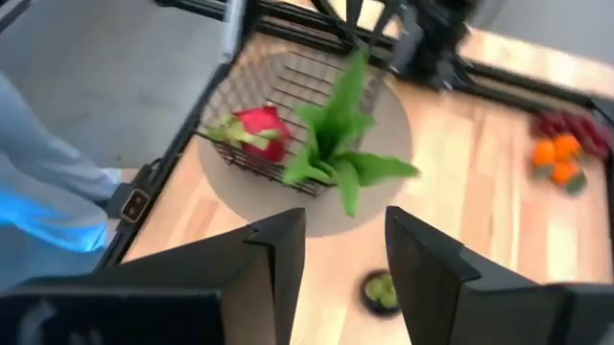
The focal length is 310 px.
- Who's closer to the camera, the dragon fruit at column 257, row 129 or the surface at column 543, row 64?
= dragon fruit at column 257, row 129
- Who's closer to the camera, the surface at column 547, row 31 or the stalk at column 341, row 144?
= stalk at column 341, row 144
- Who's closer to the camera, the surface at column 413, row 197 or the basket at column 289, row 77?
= surface at column 413, row 197
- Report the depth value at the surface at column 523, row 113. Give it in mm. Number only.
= 601
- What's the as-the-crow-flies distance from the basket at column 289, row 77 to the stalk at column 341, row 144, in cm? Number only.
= 37.0
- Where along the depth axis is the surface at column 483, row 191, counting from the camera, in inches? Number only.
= 20.8
